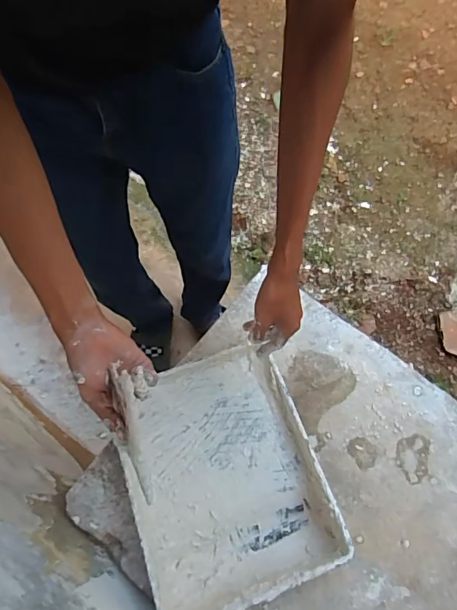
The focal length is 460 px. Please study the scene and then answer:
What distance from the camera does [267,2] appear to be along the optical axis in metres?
1.79

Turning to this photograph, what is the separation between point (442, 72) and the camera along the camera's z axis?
1.80 metres

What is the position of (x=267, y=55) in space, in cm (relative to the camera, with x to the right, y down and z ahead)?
(15.2, -97.7, 179.1)

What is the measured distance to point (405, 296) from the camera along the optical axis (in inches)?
59.35

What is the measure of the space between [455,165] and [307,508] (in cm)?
144.7

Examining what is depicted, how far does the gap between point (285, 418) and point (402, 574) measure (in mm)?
288

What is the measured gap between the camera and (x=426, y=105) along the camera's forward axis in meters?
1.75

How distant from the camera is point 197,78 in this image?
54.3cm

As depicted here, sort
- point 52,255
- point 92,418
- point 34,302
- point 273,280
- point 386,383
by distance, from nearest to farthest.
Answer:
point 52,255
point 273,280
point 386,383
point 92,418
point 34,302

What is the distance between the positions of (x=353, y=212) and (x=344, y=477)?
3.547 feet

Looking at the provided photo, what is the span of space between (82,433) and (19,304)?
0.46 meters

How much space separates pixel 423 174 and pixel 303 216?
4.433ft

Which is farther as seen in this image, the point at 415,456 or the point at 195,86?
the point at 415,456

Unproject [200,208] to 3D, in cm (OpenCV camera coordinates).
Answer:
(-4.1, -14.2, 67.6)

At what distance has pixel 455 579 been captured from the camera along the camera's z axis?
690 millimetres

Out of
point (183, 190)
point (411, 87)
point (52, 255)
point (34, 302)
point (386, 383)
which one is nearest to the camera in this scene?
point (52, 255)

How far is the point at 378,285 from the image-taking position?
1525 millimetres

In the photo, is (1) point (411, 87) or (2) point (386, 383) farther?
(1) point (411, 87)

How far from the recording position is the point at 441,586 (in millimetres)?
689

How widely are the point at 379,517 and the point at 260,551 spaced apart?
195mm

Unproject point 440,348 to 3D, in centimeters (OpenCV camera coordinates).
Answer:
(67.5, 13.9, 144.4)

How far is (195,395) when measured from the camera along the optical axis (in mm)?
773
